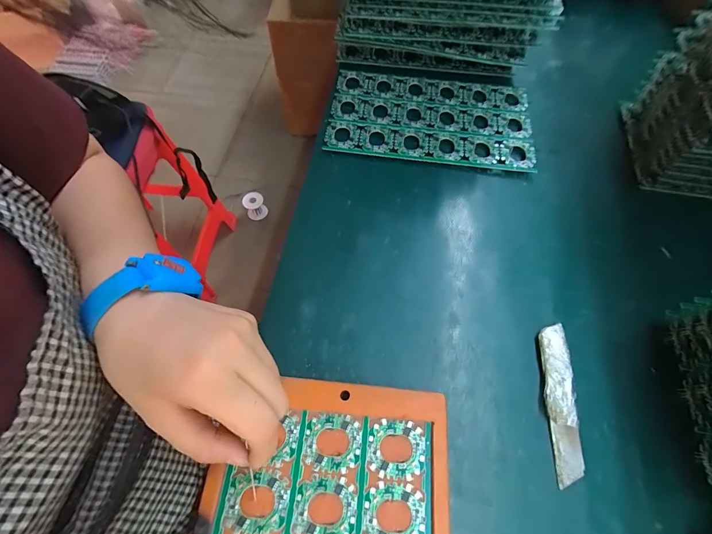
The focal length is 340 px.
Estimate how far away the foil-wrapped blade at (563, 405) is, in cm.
23.5
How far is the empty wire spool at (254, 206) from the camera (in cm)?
115.1
